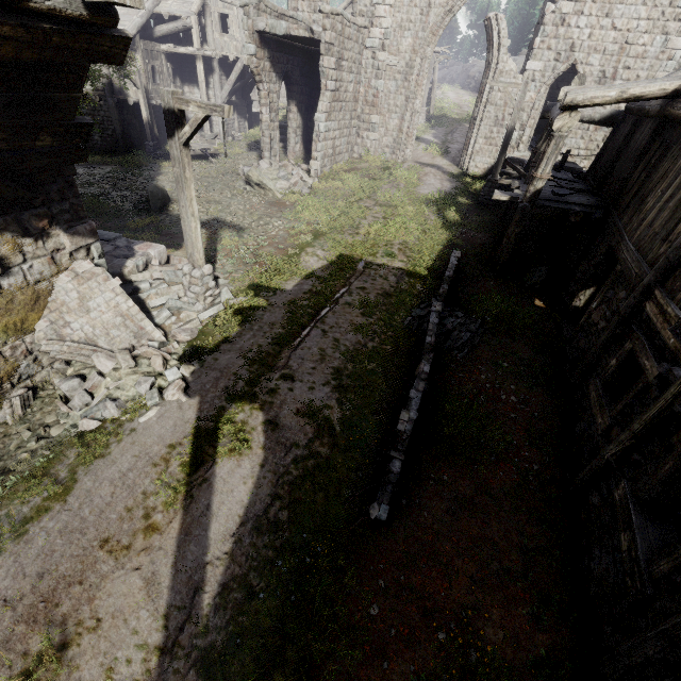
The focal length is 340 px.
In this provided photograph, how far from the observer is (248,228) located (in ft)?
43.3

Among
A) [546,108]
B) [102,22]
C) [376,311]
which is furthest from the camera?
[546,108]

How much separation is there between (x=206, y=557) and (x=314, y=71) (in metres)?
24.1

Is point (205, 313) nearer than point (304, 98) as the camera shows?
Yes

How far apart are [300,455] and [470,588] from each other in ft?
10.3

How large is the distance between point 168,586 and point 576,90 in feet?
42.6

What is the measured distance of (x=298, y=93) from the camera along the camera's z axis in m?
19.5

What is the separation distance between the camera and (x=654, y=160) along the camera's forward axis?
25.4ft

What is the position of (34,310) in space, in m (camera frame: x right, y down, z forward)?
(-5.77, -0.57, 6.42)

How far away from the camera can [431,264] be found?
11.9 metres

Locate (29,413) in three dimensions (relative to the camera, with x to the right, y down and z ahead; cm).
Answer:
(-589, 138, 644)

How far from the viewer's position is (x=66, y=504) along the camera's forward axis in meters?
5.07

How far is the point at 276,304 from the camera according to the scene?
368 inches

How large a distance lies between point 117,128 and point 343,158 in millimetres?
14905

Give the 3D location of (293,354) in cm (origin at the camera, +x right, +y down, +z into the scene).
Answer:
(-111, 34, 796)

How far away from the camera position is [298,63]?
18.7m

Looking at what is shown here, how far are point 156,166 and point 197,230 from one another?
15.5m

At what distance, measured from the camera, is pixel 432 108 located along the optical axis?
33.4m

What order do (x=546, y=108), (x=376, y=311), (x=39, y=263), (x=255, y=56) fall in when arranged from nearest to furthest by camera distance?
(x=39, y=263) < (x=376, y=311) < (x=546, y=108) < (x=255, y=56)

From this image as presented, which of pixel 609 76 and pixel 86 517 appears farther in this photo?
pixel 609 76

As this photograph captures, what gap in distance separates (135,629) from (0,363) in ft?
16.9

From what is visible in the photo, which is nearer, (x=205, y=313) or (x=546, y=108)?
(x=205, y=313)

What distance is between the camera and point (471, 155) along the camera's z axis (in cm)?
1948
